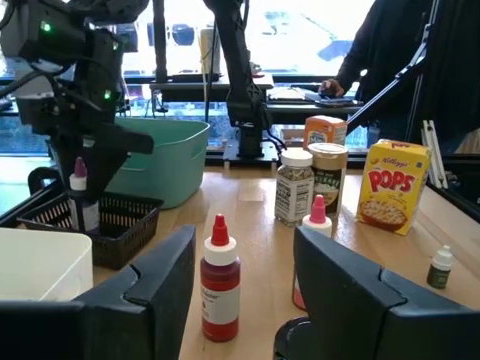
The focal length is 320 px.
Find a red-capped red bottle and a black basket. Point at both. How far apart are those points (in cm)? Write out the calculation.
Red-capped red bottle: at (221, 260), depth ≈ 26.4 cm
Black basket: at (129, 213), depth ≈ 47.3 cm
Difference in the image plane ≈ 13.1 cm
Depth difference = 47.3 − 26.4 = 20.9 cm
Total distance = √(difference in the image plane² + depth difference²) = √(13.1² + 20.9²) = 24.7 cm
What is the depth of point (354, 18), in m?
3.021
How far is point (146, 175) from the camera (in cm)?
51.4
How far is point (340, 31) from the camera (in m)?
3.074
